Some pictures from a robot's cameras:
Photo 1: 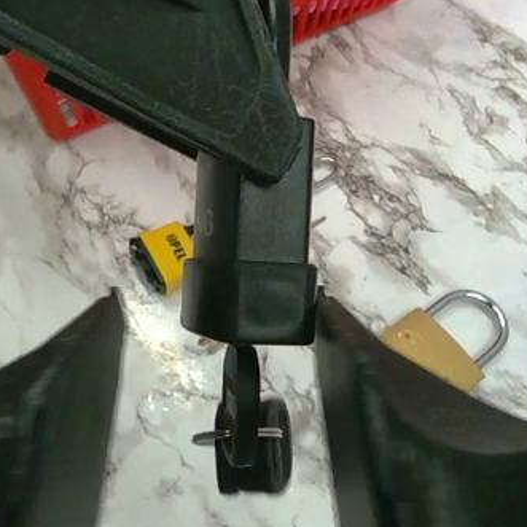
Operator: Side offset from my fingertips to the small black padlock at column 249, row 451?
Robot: right: 0.7 centimeters
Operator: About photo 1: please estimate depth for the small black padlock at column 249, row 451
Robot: 14.6 centimeters
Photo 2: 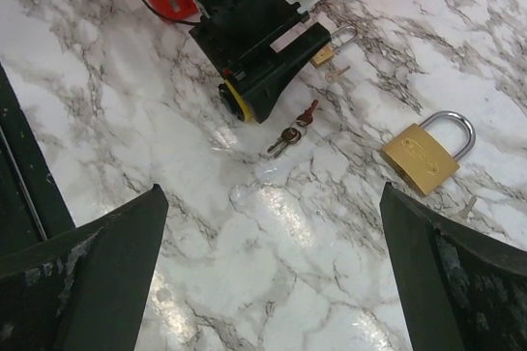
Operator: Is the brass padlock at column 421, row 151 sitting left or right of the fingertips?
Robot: right
